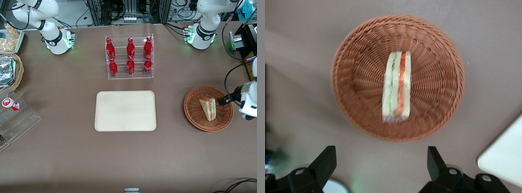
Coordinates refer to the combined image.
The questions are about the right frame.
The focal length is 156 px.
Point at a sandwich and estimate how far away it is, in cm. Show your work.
Pixel: (397, 86)
Edge pixels: (383, 86), (410, 87)
Size in the image = sqrt((410 - 383)**2 + (87 - 86)**2) = 27 px
Real size ~ 5.3 cm
Depth = focal length * real size / size in the image = 156 * 5.3 / 27 = 30.6 cm
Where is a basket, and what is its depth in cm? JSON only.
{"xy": [347, 102], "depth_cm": 38.7}
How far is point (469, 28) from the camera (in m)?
0.327
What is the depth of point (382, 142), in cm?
48.3
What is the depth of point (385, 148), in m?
0.492
